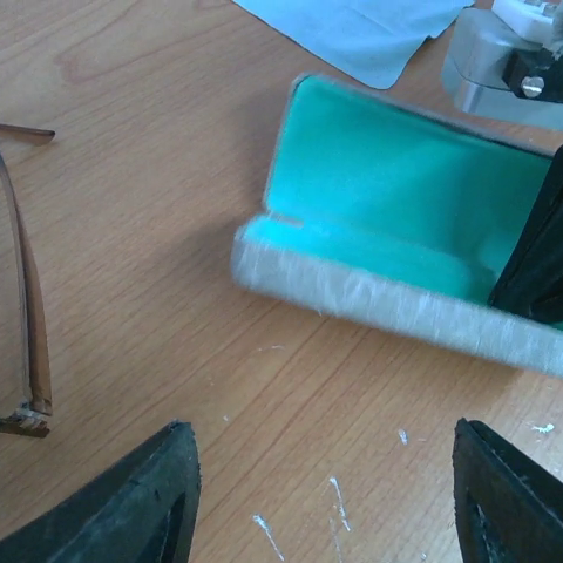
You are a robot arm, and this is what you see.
Operator: how far up or down should you move the gripper, in its own frame, to line up on the light blue cloth at (367, 38)?
Robot: Should be 0.092 metres up.
Operator: Robot self-check: advance 0.2 metres in gripper direction; still short of the light blue cloth at (367, 38)?
Robot: yes
